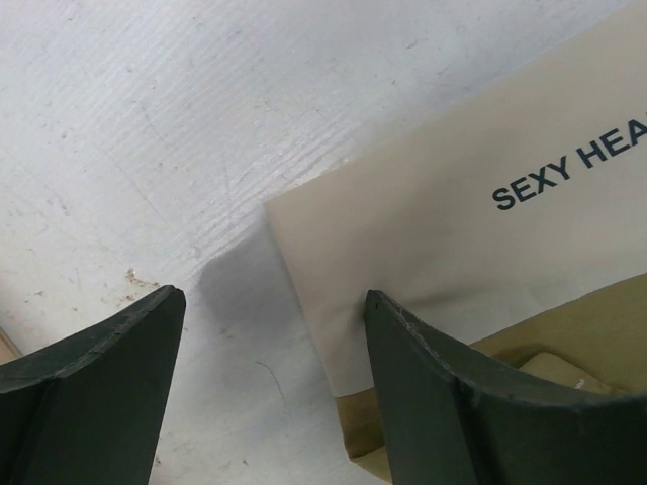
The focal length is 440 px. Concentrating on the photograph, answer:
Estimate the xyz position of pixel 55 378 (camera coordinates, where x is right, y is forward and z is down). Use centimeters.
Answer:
(-4.4, 6.8, 2.2)

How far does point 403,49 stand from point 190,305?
11.4 cm

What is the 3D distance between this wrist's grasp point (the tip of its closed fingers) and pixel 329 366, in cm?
3.4

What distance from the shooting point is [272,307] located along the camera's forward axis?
15.7 cm

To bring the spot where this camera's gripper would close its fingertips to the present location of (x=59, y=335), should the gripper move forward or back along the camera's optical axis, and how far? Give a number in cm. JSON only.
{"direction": "forward", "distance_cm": 2.2}

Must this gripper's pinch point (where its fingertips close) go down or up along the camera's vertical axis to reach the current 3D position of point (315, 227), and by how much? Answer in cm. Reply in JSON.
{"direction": "up", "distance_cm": 2.4}

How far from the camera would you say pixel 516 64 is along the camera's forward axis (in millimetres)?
134

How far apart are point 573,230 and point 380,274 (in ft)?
0.20

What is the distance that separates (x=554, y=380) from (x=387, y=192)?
0.08 metres

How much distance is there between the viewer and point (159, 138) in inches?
5.97

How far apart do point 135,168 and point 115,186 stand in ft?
0.04

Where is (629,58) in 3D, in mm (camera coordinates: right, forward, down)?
(86, 130, -52)

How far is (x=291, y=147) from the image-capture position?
0.480 ft

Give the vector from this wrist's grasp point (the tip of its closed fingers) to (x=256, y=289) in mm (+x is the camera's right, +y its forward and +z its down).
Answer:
(-7, 8, -2)

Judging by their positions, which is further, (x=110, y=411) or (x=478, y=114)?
(x=478, y=114)

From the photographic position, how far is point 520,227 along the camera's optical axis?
0.462 feet

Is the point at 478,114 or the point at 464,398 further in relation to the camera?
the point at 478,114

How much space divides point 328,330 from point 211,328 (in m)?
0.04

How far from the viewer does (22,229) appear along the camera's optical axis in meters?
0.16

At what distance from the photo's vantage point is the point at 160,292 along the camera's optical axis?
0.426 feet

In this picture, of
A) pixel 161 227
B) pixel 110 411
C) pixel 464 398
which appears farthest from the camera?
pixel 161 227

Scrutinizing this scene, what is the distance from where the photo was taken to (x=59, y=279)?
16.6cm

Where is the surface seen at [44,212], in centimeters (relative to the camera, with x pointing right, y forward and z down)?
(-10.9, 16.2, -1.2)

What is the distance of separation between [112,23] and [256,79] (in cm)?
5.5

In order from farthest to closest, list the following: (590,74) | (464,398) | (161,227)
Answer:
(161,227), (590,74), (464,398)

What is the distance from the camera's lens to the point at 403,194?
0.474 ft

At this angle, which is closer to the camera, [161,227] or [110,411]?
[110,411]
